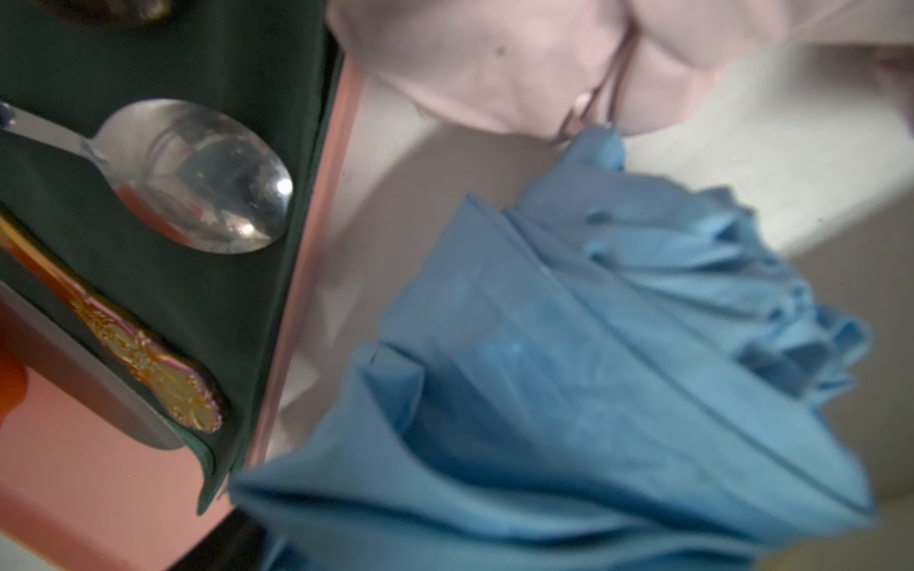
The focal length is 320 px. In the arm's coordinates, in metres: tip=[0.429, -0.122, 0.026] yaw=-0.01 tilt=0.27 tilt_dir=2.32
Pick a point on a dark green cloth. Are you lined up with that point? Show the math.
Dark green cloth: pixel (245, 58)
Spot straight below the gripper: (457, 435)
Gap right in the picture ≈ -0.054 m
Gap up in the picture ≈ 0.103 m
Picture right, in the arm's axes = (cos(yaw), sin(yaw)) = (cos(-0.01), sin(-0.01)) = (1.000, -0.010)
Picture up, in the arm's axes = (-sin(yaw), cos(yaw)) = (0.010, 1.000)
Move = gap right · picture right + gap up · picture up = -0.054 · (1.000, -0.010) + 0.103 · (0.010, 1.000) = (-0.053, 0.104) m
New position = tip + move = (0.429, -0.122) + (-0.053, 0.104) = (0.376, -0.018) m
Distance to move = √((-0.053)² + 0.104²) = 0.117 m
Lined up (within 0.02 m)? 0.117 ≥ 0.02, so no
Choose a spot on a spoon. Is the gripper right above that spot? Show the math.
Spoon: pixel (188, 169)
Spot straight below the gripper: (457, 435)
Gap right in the picture ≈ -0.075 m
Gap up in the picture ≈ 0.078 m
Picture right, in the arm's axes = (cos(yaw), sin(yaw)) = (cos(-0.01), sin(-0.01)) = (1.000, -0.010)
Picture up, in the arm's axes = (-sin(yaw), cos(yaw)) = (0.010, 1.000)
Move = gap right · picture right + gap up · picture up = -0.075 · (1.000, -0.010) + 0.078 · (0.010, 1.000) = (-0.074, 0.079) m
New position = tip + move = (0.429, -0.122) + (-0.074, 0.079) = (0.355, -0.043) m
Distance to move = √((-0.074)² + 0.079²) = 0.108 m
Lined up (within 0.02 m)? 0.108 ≥ 0.02, so no
